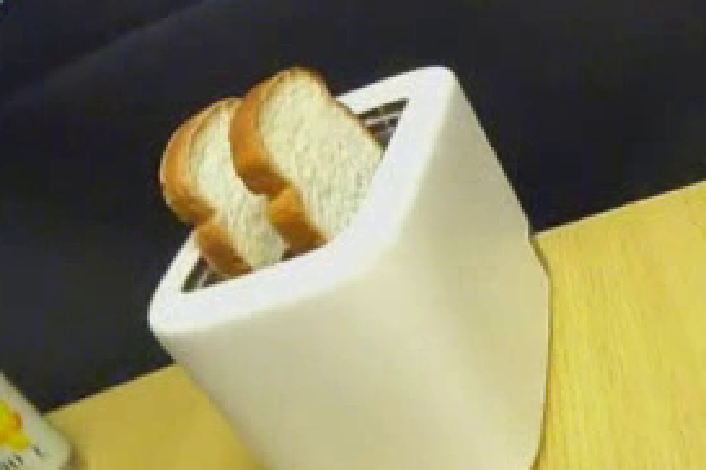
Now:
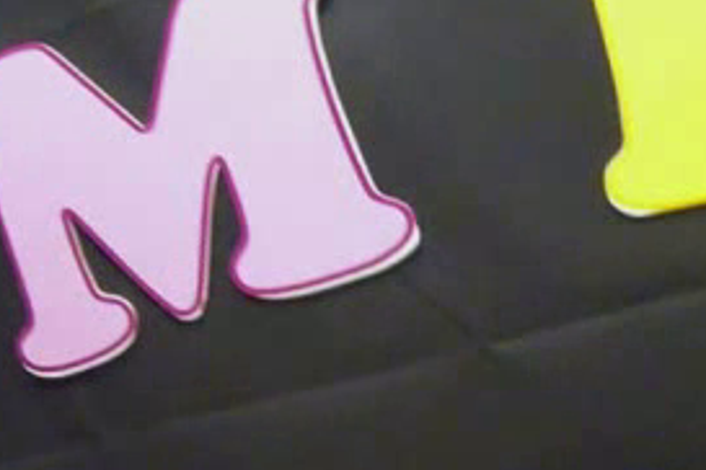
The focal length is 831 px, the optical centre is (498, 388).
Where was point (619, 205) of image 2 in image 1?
out of view
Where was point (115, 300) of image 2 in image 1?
out of view
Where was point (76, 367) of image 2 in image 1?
out of view
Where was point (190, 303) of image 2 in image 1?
out of view
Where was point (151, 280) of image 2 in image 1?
out of view
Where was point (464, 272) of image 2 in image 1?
out of view
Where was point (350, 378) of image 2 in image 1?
out of view
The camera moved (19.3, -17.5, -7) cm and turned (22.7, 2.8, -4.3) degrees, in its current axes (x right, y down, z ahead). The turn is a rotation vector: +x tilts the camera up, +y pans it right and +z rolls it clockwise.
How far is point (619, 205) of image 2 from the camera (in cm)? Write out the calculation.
Same point in image 1: out of view, so can't triangulate
Estimated depth ~ 63.6 cm
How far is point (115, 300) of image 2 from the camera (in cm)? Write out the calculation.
Same point in image 1: out of view, so can't triangulate
Estimated depth ~ 61.3 cm
